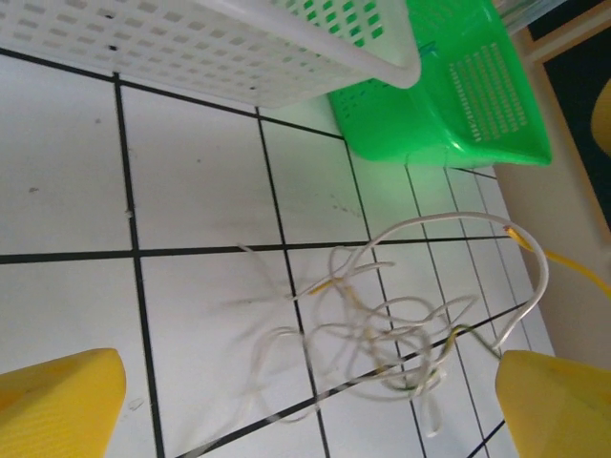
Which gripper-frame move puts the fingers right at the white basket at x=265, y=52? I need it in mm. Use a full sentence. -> Travel 21 mm to the left, 69 mm up and 137 mm forward.
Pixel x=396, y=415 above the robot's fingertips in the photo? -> No.
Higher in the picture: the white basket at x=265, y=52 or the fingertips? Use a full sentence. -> The white basket at x=265, y=52 is higher in the picture.
